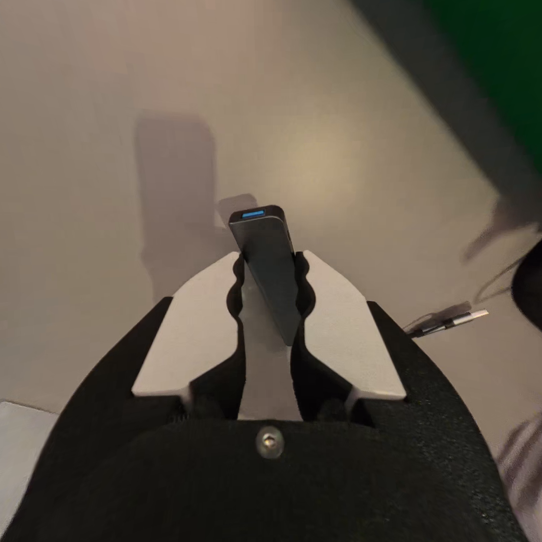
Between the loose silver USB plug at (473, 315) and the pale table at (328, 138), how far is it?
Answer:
My estimate is 204 millimeters.
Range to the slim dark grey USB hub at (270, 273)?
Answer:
Roughly 145 millimeters.
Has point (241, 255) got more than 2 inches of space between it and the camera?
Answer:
yep
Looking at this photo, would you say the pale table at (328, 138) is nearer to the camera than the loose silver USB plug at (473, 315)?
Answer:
yep
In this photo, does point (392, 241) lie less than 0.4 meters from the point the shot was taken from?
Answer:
yep
